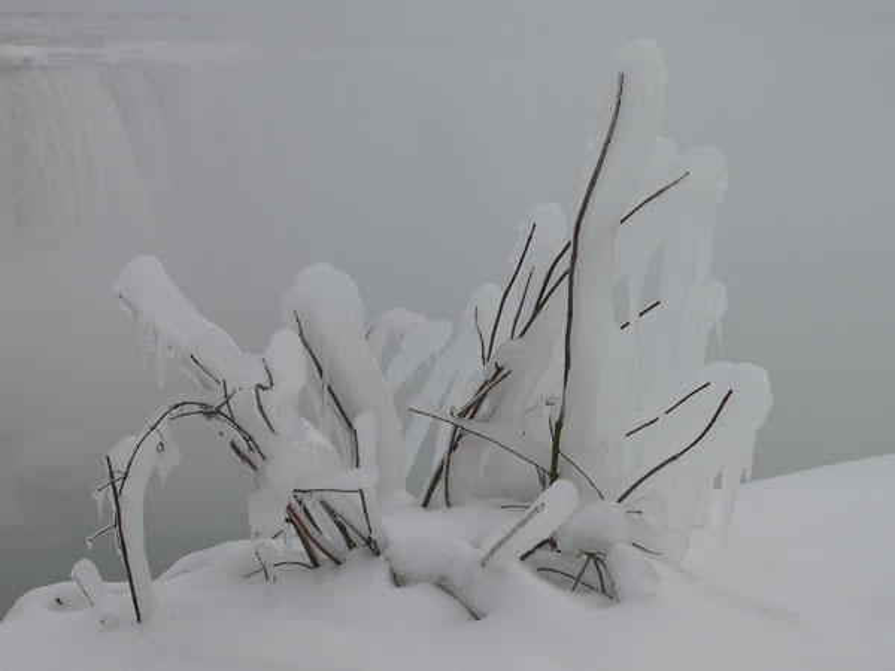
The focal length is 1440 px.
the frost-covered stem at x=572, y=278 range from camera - 8.5 feet.
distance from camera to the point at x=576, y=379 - 8.9 feet.
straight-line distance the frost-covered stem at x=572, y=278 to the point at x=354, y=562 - 2.1 feet.
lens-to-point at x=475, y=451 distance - 9.4 feet.
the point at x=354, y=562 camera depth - 8.5 feet.
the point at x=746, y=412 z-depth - 8.9 feet.
